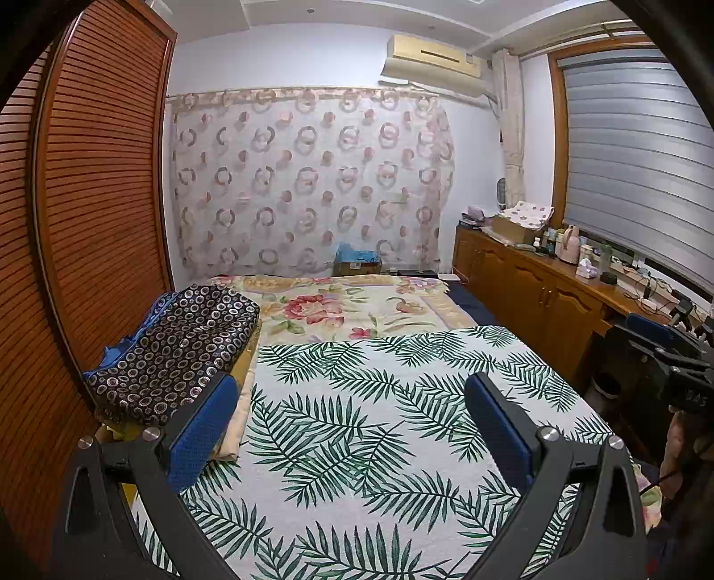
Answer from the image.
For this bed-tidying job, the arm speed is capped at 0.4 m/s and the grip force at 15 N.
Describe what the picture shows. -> A bedroom with a bed covered in patterned sheets, a slatted wooden wardrobe on the left, a patterned curtain at the back, and a long wooden cabinet under a window on the right, with gripper jaws in the foreground.
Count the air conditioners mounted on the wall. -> There is one air conditioner on the wall.
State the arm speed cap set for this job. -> The arm speed is capped at 0.4 m/s.
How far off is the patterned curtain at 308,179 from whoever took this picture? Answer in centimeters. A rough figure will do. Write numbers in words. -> Two hundred one centimetres
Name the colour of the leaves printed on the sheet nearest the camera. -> Dark green
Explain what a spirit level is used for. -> A spirit level is used to check whether a surface is perfectly horizontal or vertical.
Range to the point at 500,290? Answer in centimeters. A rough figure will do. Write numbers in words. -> One hundred eighty-six centimetres
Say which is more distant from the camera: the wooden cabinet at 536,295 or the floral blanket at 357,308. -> The wooden cabinet
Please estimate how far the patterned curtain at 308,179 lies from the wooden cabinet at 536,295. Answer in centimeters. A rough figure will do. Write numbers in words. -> One hundred eighty-six centimetres
